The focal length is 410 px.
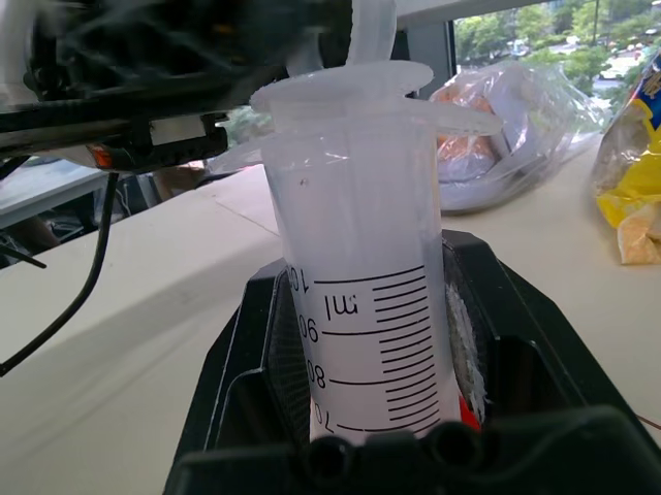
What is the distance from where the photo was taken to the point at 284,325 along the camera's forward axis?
7.6 cm

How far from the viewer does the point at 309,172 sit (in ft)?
0.24

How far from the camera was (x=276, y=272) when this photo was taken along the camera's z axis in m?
0.09

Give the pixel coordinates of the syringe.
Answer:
[357,258]

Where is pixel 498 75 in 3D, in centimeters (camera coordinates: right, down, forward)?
(14.5, -14.5, 34.1)

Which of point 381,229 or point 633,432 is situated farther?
point 381,229

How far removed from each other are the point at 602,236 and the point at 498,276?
284mm

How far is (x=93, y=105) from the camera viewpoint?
87 mm

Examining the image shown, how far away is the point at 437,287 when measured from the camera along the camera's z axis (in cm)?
8.1

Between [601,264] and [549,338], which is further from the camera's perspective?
[601,264]

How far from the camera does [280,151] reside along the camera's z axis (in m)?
0.07

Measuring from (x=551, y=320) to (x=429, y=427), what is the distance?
35 millimetres

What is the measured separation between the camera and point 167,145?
115 millimetres

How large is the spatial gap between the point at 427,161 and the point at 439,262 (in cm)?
2.0

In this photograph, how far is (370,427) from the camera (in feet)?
0.27

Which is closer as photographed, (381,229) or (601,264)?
(381,229)

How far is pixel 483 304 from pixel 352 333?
2.5 cm

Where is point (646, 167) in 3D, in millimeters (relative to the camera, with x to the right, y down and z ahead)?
(197, -49, 248)
